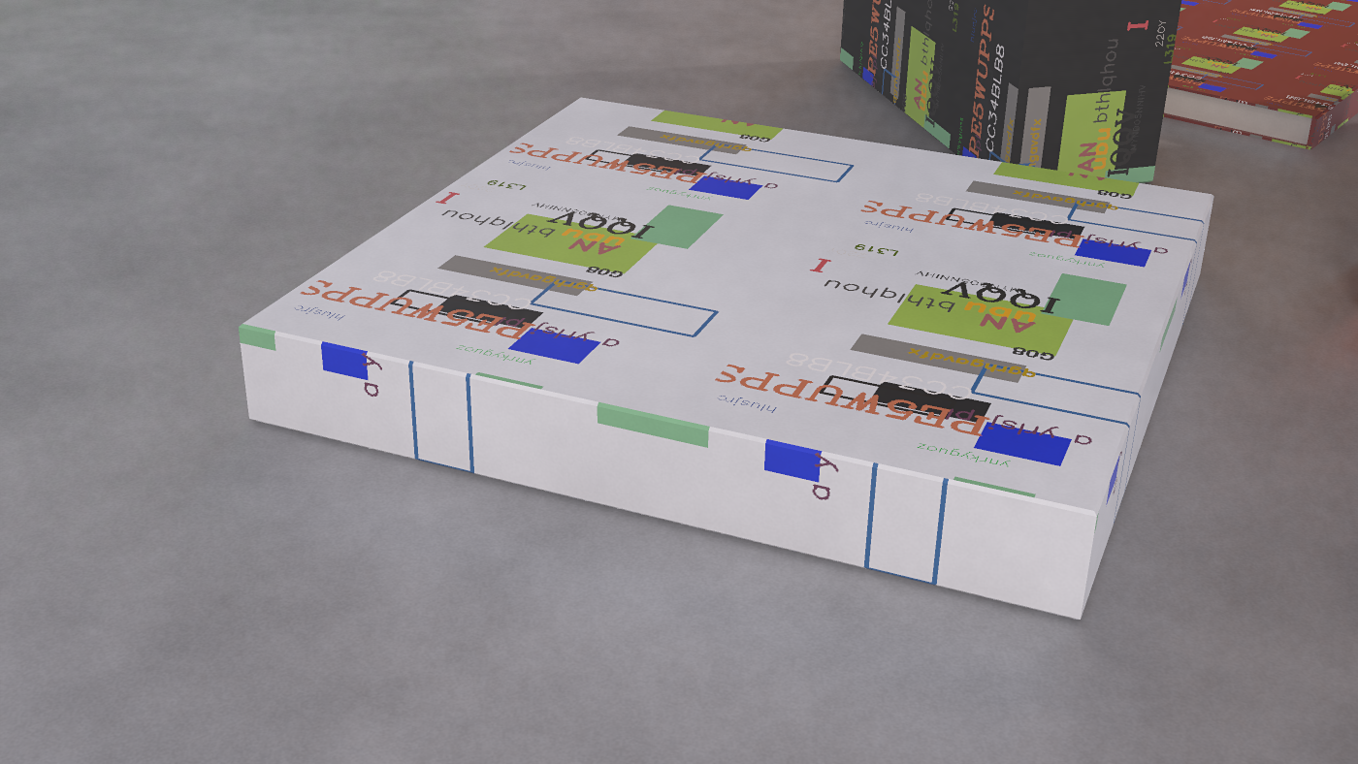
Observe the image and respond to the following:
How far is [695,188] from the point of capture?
1.686 feet

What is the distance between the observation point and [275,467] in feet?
1.374

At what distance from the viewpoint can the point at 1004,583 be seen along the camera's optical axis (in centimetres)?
37.0

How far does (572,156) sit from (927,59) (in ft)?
0.563

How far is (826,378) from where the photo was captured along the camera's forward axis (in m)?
0.405

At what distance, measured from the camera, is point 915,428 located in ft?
1.261

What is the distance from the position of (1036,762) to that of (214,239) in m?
0.333

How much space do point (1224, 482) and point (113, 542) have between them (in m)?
0.271

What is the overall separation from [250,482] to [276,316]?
0.149 ft

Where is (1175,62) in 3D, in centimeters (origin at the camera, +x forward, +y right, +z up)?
(68.8, 20.5, 13.2)

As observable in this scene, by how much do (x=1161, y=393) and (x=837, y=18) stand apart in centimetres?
37.1

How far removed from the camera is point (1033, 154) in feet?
1.915

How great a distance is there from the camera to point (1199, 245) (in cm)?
49.8

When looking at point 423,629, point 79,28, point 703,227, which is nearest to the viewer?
point 423,629

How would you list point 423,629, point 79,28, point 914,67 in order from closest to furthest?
point 423,629
point 914,67
point 79,28

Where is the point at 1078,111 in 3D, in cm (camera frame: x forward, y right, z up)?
(58.1, 13.9, 9.4)

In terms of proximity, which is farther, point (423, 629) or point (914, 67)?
point (914, 67)

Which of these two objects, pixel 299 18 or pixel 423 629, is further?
pixel 299 18

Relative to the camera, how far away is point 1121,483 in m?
0.400

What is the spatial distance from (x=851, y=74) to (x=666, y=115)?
0.162 meters

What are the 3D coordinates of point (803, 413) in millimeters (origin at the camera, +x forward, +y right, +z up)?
(390, 29, -7)

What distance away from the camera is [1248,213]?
1.899ft

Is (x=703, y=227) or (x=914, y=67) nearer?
(x=703, y=227)
